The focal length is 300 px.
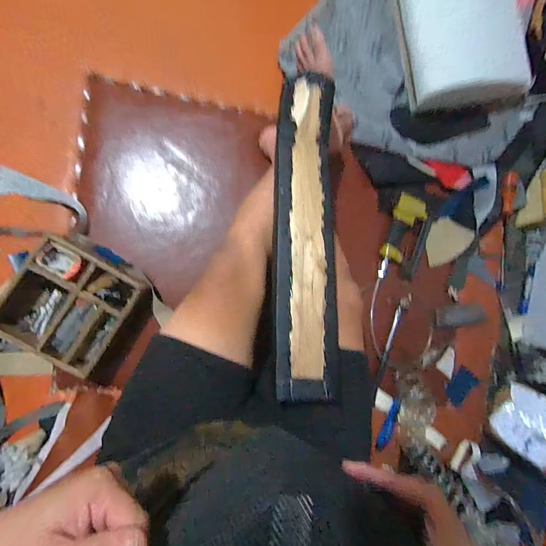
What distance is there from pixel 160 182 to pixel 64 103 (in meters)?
0.310

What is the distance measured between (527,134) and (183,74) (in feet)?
3.230

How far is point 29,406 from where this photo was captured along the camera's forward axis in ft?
2.162

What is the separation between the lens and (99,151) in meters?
0.705

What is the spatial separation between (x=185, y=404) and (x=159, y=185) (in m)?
0.512

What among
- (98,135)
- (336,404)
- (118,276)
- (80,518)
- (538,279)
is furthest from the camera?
(538,279)

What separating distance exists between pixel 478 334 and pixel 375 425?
1.279ft

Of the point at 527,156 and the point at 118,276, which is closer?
the point at 118,276

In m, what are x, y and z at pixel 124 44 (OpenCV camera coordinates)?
(-0.390, -0.598, 0.781)

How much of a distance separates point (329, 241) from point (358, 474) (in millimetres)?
346

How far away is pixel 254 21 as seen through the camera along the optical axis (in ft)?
2.852

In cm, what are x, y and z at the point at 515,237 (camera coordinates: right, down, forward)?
(68.8, -10.1, 84.6)

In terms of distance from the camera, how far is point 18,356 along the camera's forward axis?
2.149ft

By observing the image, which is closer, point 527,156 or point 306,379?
point 306,379

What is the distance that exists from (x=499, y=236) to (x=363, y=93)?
1.837 ft

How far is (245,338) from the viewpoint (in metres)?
0.496

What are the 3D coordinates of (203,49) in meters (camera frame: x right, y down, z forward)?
(-0.204, -0.652, 0.869)

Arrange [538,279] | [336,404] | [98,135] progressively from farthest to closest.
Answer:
[538,279]
[98,135]
[336,404]

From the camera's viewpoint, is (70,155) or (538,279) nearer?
(70,155)

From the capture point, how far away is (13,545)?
0.195m

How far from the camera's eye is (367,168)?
807 mm

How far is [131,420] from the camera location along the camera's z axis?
0.446m

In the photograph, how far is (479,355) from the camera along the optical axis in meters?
0.833
